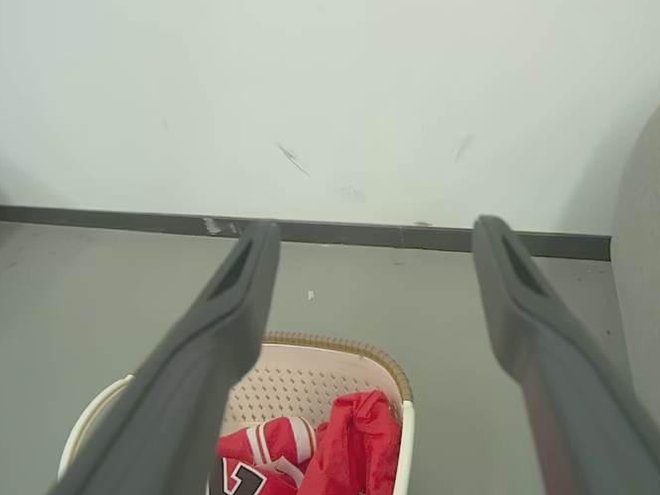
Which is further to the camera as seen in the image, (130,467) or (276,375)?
(276,375)

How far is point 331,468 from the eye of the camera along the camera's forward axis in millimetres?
425

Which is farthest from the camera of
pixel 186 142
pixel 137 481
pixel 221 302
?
pixel 186 142

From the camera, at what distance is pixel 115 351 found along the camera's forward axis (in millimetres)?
768

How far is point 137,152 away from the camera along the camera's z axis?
847mm

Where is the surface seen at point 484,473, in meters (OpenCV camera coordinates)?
(0.165, 0.240, 0.524)

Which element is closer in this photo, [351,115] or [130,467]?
[130,467]

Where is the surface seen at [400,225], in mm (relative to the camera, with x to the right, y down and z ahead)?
(113, -36, 770)

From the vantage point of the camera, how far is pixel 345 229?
0.815 metres

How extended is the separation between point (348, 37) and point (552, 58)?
9.24 inches

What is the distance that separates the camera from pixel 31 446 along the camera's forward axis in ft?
2.199

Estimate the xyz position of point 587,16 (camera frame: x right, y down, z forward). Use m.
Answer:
(0.263, -0.236, 0.469)

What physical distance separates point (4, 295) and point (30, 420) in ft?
1.076

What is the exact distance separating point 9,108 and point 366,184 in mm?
666

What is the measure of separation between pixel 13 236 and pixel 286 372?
849 mm

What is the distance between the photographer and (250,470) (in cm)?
43.7

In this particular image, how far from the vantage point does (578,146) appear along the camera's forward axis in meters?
0.575

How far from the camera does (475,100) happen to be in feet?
1.896

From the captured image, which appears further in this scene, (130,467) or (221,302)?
(221,302)

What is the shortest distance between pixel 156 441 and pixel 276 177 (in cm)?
73.3

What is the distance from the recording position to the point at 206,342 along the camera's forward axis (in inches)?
3.13

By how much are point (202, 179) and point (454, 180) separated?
430 mm

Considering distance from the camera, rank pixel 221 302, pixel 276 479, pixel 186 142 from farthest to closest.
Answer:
1. pixel 186 142
2. pixel 276 479
3. pixel 221 302
